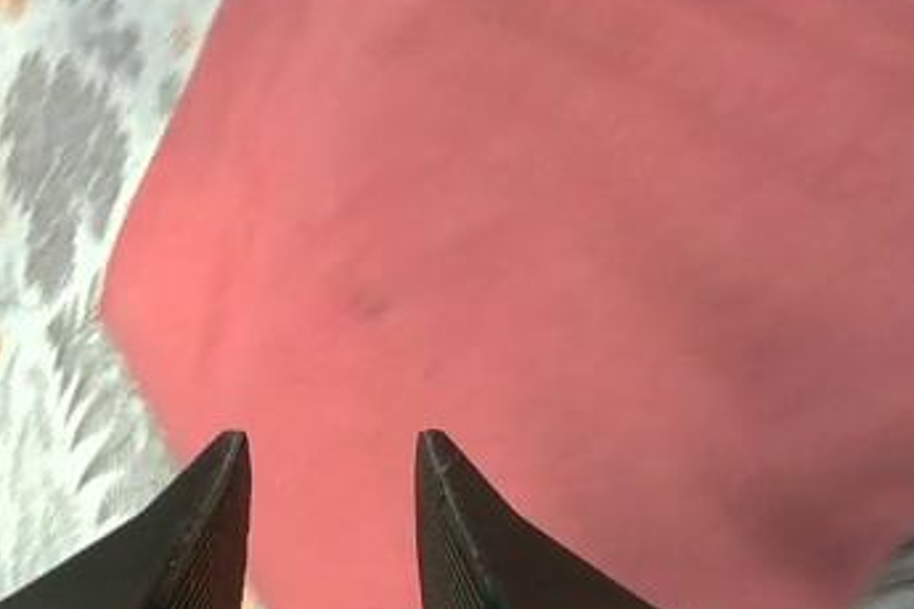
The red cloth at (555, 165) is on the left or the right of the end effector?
Right, no doubt.

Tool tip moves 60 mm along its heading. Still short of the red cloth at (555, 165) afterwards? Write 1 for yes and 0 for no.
1

